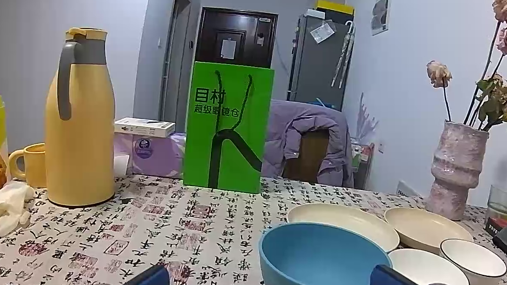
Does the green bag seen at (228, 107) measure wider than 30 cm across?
no
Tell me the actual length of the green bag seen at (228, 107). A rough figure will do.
27 cm
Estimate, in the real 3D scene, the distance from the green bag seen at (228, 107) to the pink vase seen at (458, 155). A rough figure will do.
55 cm
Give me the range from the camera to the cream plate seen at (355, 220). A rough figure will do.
60 cm
